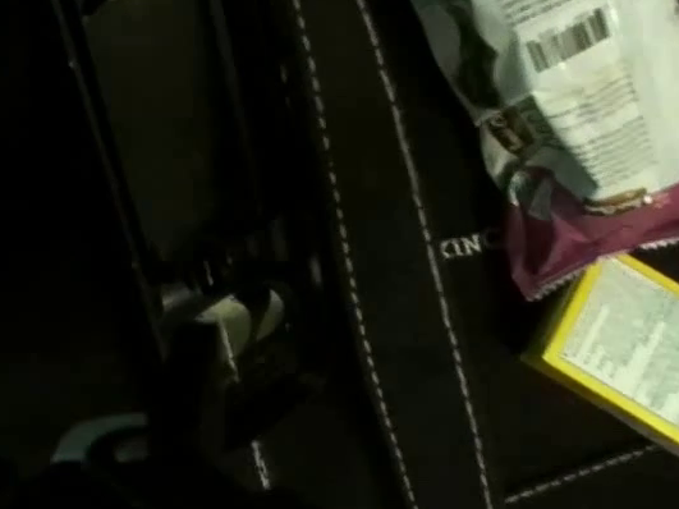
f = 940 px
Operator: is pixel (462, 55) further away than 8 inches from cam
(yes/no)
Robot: Yes
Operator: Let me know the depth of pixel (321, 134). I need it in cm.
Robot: 25.4 centimetres
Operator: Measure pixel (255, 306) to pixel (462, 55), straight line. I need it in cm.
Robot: 10.2 centimetres
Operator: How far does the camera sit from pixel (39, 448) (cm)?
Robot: 27.6 centimetres
